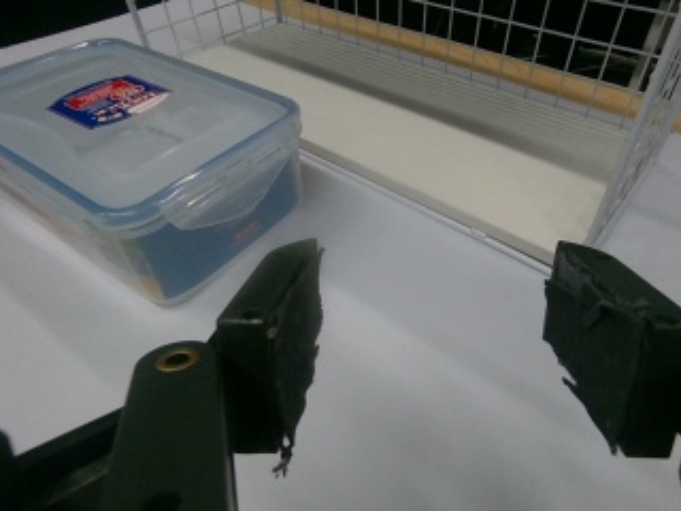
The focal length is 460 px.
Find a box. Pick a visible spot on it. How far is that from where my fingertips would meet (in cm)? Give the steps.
Where the fingertips would meet: at (425, 282), depth ≈ 11.2 cm
Box: at (120, 137), depth ≈ 23.5 cm
Forward = object depth - fingertip depth = 23.5 - 11.2 = 12.3 cm
Right of the fingertips ≈ -14.6 cm
Down from the fingertips ≈ -6.7 cm
Distance = sqrt(forward^2 + right^2 + down^2) = sqrt(12.3^2 + (-14.6)^2 + (-6.7)^2) = 20.2 cm
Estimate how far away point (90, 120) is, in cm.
24.4
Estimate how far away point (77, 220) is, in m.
0.208
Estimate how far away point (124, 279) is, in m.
0.247
